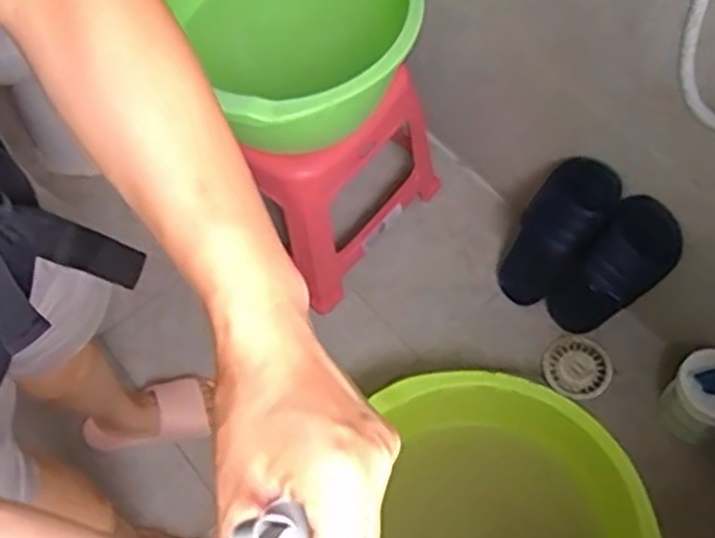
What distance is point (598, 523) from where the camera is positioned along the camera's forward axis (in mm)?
999

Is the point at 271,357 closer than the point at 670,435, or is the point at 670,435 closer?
the point at 271,357

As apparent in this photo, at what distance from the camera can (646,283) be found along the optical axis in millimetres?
1071

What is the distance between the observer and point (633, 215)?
1092mm

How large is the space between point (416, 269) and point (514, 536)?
53.0cm

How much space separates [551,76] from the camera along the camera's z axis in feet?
3.65

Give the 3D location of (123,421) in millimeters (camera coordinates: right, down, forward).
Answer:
(-360, 234, 1151)

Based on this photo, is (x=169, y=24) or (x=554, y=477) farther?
(x=554, y=477)

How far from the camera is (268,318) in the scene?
32.2 cm

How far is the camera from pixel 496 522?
1062 millimetres

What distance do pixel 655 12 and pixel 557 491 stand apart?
63.2cm

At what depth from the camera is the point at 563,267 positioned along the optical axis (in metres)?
1.21

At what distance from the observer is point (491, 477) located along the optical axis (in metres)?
1.08

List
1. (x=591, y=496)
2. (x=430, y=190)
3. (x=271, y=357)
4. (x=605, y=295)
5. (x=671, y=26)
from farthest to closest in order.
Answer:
(x=430, y=190) > (x=605, y=295) > (x=591, y=496) > (x=671, y=26) > (x=271, y=357)

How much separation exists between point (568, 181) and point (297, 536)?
0.98m

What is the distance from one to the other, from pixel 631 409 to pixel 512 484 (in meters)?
0.30

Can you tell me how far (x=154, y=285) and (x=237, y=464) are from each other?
3.617 feet

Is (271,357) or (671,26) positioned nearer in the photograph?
(271,357)

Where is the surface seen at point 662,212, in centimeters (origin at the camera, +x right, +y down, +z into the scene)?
(43.1, -8.0, 106.1)

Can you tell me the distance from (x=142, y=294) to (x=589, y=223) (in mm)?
780

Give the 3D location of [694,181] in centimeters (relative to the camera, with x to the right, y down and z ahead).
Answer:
(44.4, -11.6, 99.0)

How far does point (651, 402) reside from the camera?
48.18 inches

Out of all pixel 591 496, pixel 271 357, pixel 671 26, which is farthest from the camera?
pixel 591 496
